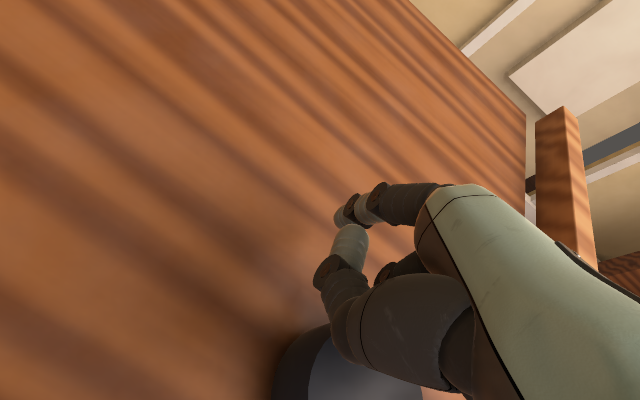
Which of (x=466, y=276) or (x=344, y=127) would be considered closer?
(x=466, y=276)

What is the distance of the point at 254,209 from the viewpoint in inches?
9.05

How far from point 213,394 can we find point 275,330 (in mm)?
42

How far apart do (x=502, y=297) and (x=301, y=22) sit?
12.23 inches

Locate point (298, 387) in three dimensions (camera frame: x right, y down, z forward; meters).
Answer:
(-0.009, 0.082, 0.172)

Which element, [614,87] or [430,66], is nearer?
[430,66]

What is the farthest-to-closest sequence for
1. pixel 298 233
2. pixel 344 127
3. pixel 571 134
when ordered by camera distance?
pixel 571 134, pixel 344 127, pixel 298 233

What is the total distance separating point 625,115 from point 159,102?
242.7 cm

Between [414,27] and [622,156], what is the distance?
2033 mm

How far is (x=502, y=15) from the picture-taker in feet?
5.479

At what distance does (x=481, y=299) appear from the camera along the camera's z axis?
89mm

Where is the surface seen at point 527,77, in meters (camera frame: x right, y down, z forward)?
(1.032, -0.609, 1.950)

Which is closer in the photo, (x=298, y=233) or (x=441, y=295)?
(x=441, y=295)

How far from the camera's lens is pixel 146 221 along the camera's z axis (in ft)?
0.634

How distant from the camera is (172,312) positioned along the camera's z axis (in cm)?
18.2

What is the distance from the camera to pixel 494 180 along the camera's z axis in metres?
0.401

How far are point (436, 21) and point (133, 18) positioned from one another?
6.158ft

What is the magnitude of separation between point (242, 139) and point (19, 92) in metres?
0.113

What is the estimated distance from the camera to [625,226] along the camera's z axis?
2.253m

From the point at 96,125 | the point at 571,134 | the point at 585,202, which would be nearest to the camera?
the point at 96,125

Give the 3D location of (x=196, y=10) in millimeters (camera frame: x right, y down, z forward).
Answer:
(-86, -132, 274)

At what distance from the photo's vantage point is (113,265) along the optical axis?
0.580 feet

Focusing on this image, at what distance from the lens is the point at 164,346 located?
174 mm
